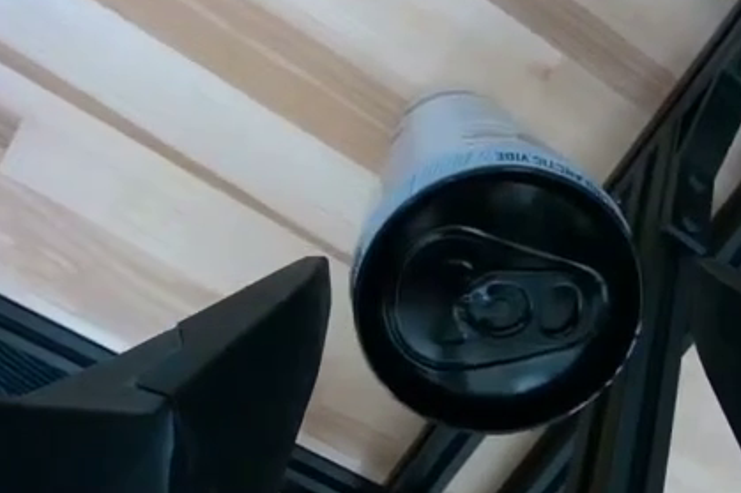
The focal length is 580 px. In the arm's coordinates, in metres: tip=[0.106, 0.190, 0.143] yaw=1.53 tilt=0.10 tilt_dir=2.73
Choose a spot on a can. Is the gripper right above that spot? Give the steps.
Can: at (499, 287)
Spot straight below the gripper: (512, 282)
Gap right in the picture ≈ -0.002 m
Gap up in the picture ≈ 0.001 m
Picture right, in the arm's axes = (cos(yaw), sin(yaw)) = (cos(1.53), sin(1.53)) = (0.041, 0.999)
Picture up, in the arm's axes = (-sin(yaw), cos(yaw)) = (-0.999, 0.041)
Move = gap right * picture right + gap up * picture up = -0.002 * (0.041, 0.999) + 0.001 * (-0.999, 0.041) = (-0.001, -0.002) m
New position = tip + move = (0.106, 0.190) + (-0.001, -0.002) = (0.105, 0.188) m
Length of the move = sqrt((-0.001)^2 + (-0.002)^2) = 0.002 m
Lined up (within 0.02 m)? 0.002 < 0.02, so yes
